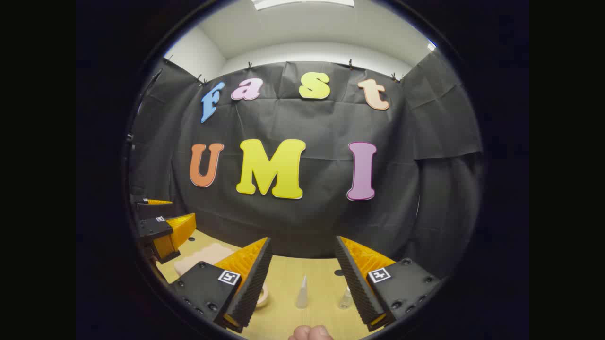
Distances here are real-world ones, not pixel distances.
<question>how far pixel (234, 104) from pixel (330, 80)
Say it as you would aloud.</question>
<answer>sixty-six centimetres</answer>
<question>Please verify whether the lens is less than 40 centimetres from pixel (229, 172).</question>
<answer>nope</answer>
<question>Looking at this photo, what's the depth of pixel (234, 104)? Say it as you would aloud.</question>
<answer>eighty-seven centimetres</answer>
<question>Quick sanity check: pixel (330, 80) more than 30 centimetres out from the camera?</question>
<answer>yep</answer>
<question>From this vantage point, how far off is pixel (403, 140)? Say it as you would aloud.</question>
<answer>seventy-eight centimetres</answer>
